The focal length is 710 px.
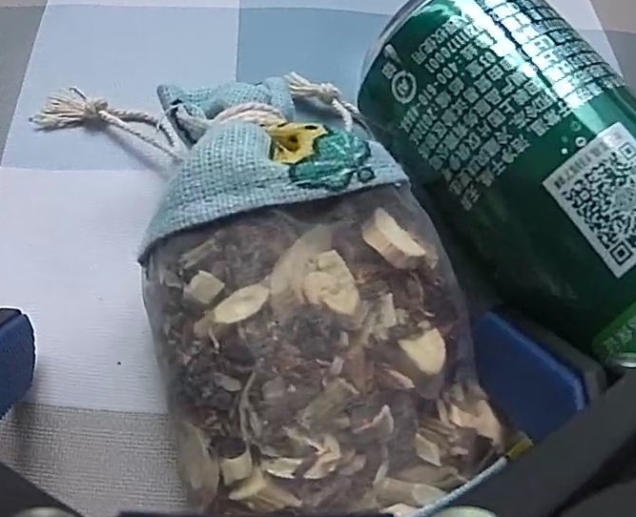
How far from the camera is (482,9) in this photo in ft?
0.499

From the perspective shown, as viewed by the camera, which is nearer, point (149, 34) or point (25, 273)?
point (25, 273)

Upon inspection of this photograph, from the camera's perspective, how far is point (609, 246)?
0.132 meters

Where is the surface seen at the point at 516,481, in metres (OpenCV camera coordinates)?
(0.022, 0.025, 0.073)

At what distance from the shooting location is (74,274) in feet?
0.545

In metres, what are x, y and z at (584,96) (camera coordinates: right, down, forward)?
(0.058, -0.033, 0.142)

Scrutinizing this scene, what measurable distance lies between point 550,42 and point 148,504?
5.26 inches

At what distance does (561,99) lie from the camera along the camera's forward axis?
14.2 centimetres

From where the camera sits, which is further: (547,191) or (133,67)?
(133,67)

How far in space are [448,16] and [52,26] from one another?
12.5cm

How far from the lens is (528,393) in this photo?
116 millimetres

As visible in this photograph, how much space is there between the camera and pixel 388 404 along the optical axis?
0.430ft

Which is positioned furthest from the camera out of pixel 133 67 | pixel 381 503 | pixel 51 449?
pixel 133 67

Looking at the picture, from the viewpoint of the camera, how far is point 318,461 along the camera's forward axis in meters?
0.127

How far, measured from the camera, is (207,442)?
5.05 inches

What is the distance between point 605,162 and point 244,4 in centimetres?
13.0

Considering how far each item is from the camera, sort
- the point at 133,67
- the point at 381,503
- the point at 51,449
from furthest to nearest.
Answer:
1. the point at 133,67
2. the point at 51,449
3. the point at 381,503

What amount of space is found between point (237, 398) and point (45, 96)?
0.113m

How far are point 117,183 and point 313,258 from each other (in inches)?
2.72

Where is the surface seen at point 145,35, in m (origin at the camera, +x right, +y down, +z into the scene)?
(-0.052, -0.067, 0.205)

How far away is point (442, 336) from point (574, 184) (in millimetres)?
40

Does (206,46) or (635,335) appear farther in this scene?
(206,46)

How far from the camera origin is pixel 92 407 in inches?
5.99
